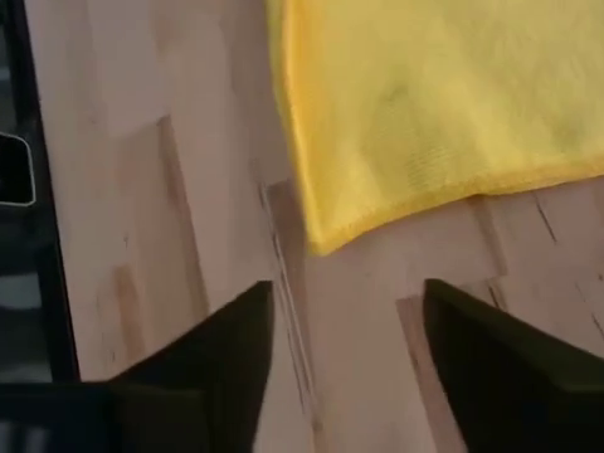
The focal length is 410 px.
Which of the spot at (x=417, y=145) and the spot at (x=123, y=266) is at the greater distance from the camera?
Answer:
spot at (x=123, y=266)
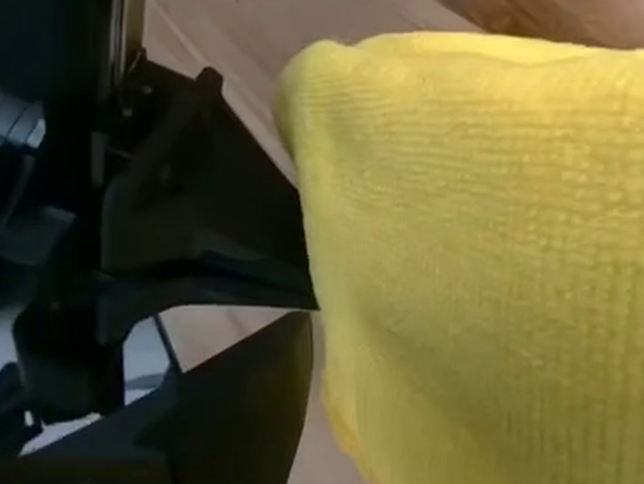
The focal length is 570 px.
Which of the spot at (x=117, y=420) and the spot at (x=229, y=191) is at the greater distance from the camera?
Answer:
spot at (x=229, y=191)
